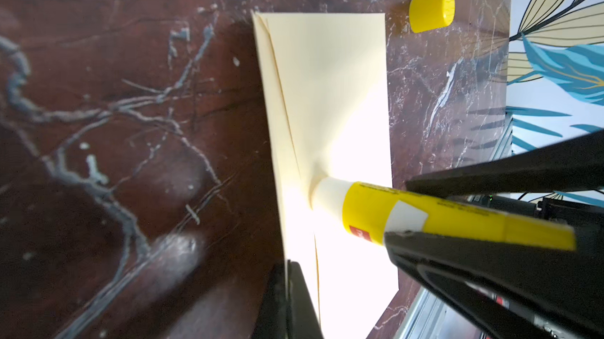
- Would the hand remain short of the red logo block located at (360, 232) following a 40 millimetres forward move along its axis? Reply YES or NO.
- NO.
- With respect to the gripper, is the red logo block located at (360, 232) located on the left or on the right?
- Right.
